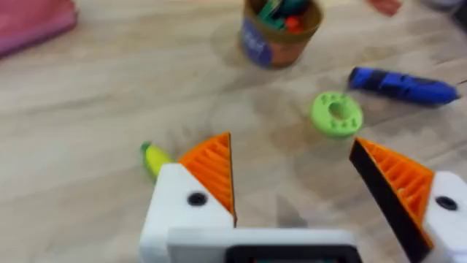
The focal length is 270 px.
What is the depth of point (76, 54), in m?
0.465
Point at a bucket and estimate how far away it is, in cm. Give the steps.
Position in the image: (273, 47)
Edges: (241, 33), (314, 33)
Size in the image = 314 - 241 = 73 px
True size ≈ 12.7 cm
Depth = focal length · true size / size in the image = 270 · 12.7 / 73 = 47.0 cm
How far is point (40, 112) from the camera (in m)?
0.402
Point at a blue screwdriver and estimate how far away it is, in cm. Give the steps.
Position in the image: (409, 88)
Edges: (350, 75), (458, 98)
Size in the image = √((458 - 350)² + (98 - 75)²) = 110 px
True size ≈ 20.9 cm
Depth = focal length · true size / size in the image = 270 · 20.9 / 110 = 51.3 cm
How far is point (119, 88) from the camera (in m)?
0.443
